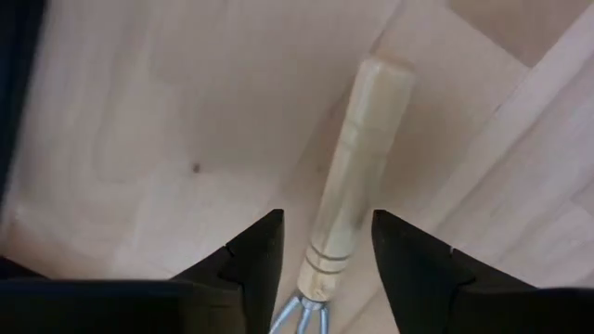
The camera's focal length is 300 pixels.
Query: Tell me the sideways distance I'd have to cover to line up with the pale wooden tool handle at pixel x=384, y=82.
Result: Right: 0.017 metres.
